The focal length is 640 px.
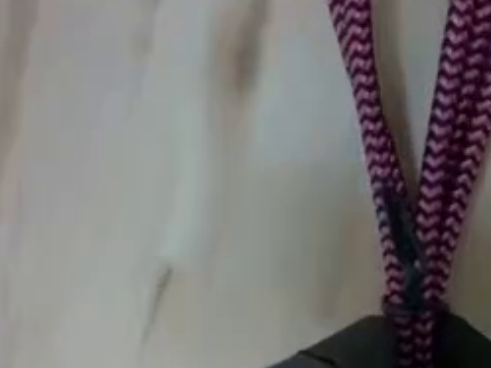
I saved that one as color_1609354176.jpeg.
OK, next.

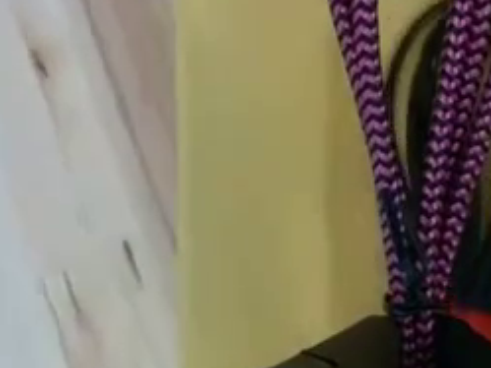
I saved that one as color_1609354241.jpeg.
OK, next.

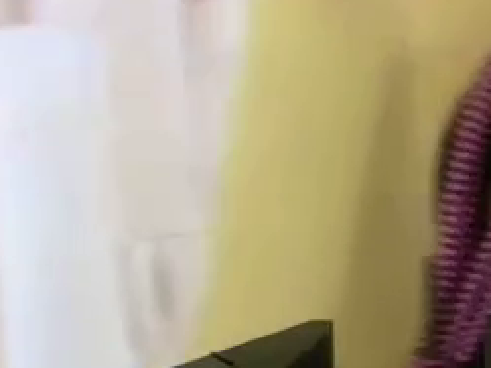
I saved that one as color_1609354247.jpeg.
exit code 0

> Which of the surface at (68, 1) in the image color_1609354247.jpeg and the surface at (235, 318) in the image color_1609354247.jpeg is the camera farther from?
the surface at (68, 1) in the image color_1609354247.jpeg
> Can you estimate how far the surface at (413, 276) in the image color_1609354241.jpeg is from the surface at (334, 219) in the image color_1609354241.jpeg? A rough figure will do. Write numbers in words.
nine centimetres
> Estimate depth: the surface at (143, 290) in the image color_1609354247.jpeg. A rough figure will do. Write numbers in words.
eighteen centimetres
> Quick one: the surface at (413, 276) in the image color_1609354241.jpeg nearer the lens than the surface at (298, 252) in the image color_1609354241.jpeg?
yes
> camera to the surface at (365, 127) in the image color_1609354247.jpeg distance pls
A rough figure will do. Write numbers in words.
sixteen centimetres
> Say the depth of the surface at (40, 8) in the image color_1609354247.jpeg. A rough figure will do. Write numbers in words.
twenty-one centimetres
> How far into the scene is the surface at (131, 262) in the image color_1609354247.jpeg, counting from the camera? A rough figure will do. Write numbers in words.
nineteen centimetres
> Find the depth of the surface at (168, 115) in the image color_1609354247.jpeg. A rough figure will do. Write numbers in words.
nineteen centimetres
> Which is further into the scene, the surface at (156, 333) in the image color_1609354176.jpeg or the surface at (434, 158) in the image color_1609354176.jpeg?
the surface at (156, 333) in the image color_1609354176.jpeg
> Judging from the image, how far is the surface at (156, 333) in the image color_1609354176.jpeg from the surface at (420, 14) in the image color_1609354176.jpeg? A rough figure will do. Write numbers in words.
eight centimetres
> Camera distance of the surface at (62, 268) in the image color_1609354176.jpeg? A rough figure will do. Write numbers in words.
thirteen centimetres
